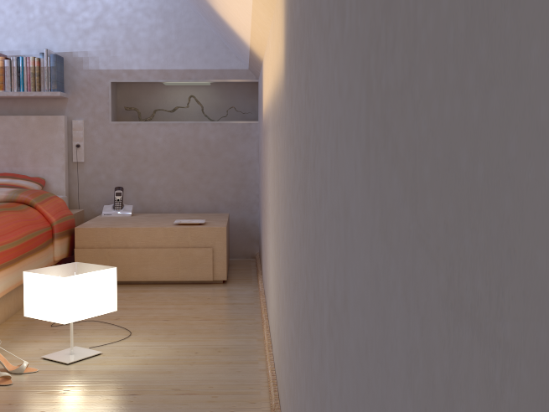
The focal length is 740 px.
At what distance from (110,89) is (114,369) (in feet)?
9.26

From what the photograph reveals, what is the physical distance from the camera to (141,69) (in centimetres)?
504

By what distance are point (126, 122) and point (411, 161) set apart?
15.7 feet

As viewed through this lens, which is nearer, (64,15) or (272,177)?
(272,177)

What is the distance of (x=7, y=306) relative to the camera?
3.38m

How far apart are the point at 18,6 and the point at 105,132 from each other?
1039mm

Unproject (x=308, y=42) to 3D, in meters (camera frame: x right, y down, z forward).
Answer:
(0.05, -0.26, 1.17)

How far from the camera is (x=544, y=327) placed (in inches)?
10.1

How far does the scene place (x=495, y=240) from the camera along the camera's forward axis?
30 cm

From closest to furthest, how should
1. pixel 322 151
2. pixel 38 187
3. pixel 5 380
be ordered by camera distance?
1. pixel 322 151
2. pixel 5 380
3. pixel 38 187

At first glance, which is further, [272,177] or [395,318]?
[272,177]

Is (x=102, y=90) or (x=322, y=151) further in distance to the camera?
(x=102, y=90)

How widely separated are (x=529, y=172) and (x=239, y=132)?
192 inches

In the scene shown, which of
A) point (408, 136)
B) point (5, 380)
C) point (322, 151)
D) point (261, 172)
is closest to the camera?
point (408, 136)

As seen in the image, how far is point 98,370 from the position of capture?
2.63 metres

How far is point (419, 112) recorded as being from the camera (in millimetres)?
432

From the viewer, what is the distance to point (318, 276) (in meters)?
1.03

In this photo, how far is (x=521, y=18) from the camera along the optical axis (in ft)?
0.89

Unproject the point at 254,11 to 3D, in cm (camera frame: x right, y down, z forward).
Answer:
(-8, -74, 279)

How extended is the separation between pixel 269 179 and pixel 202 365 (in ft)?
2.55

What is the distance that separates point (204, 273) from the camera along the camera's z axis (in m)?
4.21

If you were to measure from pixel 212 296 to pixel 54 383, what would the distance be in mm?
1496

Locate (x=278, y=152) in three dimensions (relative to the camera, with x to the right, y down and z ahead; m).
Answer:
(0.01, -0.16, 2.18)
